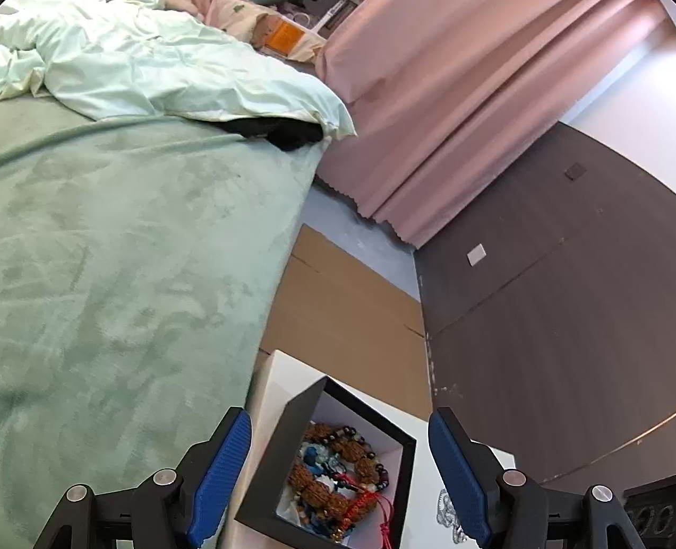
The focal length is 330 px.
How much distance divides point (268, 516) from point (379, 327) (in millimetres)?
1084

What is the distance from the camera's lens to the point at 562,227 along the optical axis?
1010mm

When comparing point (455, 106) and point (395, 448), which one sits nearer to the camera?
point (395, 448)

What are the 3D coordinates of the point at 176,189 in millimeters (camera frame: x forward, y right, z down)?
(352, -192, -109)

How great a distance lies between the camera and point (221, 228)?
0.36 meters

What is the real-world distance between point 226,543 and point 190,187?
0.38 metres

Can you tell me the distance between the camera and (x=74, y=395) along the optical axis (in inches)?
6.08

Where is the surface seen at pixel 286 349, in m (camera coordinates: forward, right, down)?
(0.876, -0.142, 0.204)

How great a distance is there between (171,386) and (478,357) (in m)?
1.06

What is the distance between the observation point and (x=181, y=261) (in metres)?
0.29

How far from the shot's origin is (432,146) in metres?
1.39

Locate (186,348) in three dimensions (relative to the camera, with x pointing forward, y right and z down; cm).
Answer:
(23.9, -12.2, 5.6)

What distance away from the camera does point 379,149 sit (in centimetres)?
146.6

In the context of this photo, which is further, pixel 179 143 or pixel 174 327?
pixel 179 143

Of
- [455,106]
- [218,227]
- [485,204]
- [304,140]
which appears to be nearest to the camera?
[218,227]

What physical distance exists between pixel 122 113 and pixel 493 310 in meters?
1.22

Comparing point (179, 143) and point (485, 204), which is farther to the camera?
point (485, 204)

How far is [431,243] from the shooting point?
5.748 feet

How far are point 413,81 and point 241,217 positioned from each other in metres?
1.24

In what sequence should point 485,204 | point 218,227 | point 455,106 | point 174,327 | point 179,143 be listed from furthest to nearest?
point 485,204 > point 455,106 > point 179,143 > point 218,227 > point 174,327

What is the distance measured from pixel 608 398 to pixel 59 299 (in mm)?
1016

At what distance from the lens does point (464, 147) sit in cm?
138.7

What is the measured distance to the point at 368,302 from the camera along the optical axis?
126.5 centimetres
